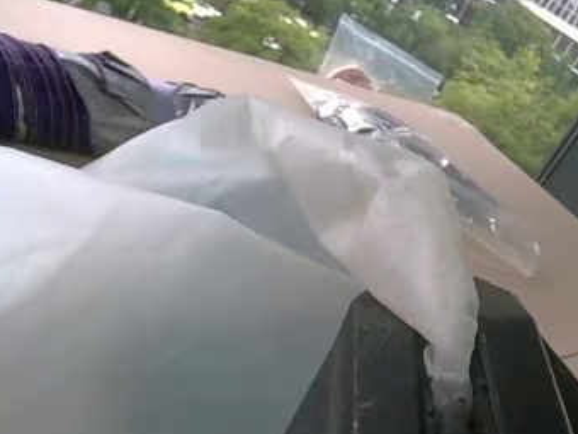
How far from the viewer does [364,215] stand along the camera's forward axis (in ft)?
0.28

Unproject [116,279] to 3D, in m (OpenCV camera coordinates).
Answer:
(-0.024, 0.009, 0.097)

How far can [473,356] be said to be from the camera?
0.224 ft

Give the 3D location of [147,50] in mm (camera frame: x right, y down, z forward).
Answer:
(-109, -130, 547)

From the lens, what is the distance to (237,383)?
0.299 feet

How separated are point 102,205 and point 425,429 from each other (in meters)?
0.06

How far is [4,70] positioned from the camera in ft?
0.96

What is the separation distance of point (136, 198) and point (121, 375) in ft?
0.09

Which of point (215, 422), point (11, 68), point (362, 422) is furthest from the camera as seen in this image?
point (11, 68)

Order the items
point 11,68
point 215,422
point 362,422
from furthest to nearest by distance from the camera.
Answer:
point 11,68, point 215,422, point 362,422

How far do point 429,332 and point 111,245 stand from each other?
50 millimetres

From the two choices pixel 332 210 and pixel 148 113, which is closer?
pixel 332 210

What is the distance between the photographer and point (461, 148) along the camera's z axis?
2.585 feet

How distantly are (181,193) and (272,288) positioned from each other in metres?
0.02

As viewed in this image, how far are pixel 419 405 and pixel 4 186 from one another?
0.07 metres

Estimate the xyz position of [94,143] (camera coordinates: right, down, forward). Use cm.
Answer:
(-8.9, -3.3, 32.3)

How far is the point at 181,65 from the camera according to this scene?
1.824 feet

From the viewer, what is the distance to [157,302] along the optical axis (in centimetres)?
9.6

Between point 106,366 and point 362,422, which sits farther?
point 106,366

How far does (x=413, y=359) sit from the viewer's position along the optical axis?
67 millimetres

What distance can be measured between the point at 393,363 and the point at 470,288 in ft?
0.05

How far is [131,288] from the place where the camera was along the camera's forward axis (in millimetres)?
96

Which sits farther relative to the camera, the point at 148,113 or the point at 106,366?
the point at 148,113
